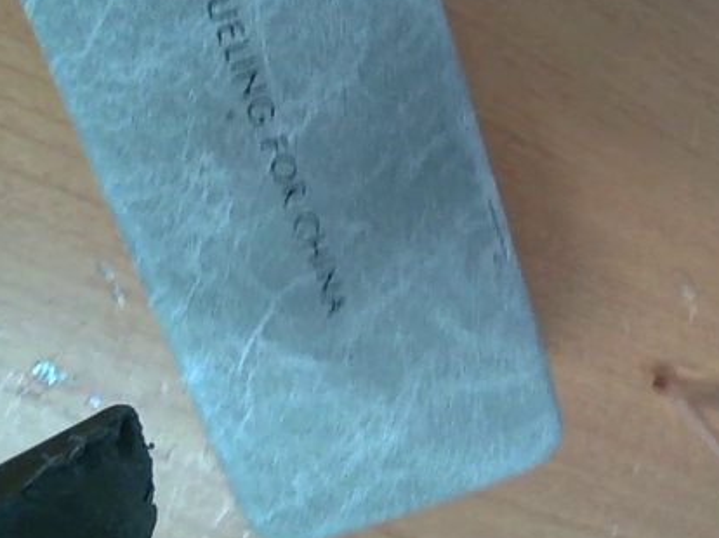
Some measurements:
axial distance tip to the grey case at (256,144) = 1.4 inches
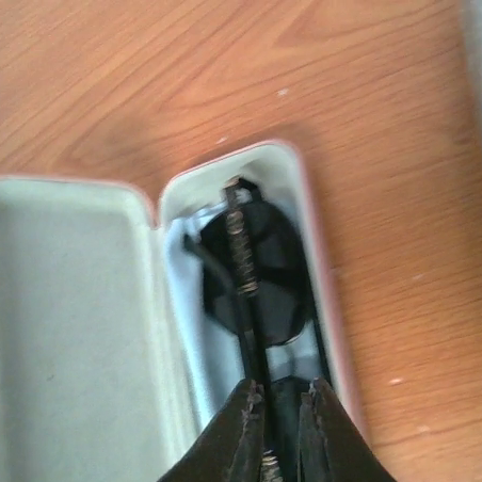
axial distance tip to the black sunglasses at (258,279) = 2.8 inches
